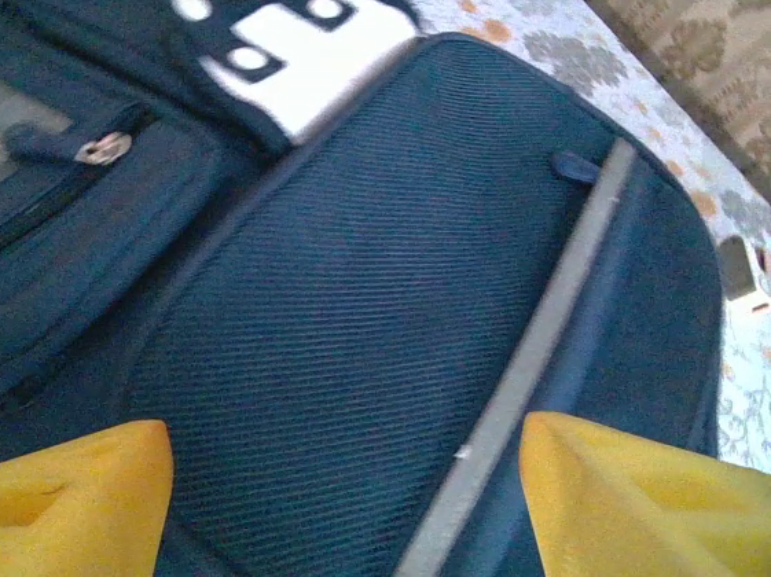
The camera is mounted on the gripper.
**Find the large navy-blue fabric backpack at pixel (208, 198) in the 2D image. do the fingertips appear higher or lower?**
lower

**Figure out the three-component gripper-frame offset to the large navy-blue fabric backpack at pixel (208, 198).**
left: 46 mm / up: 8 mm / forward: 101 mm

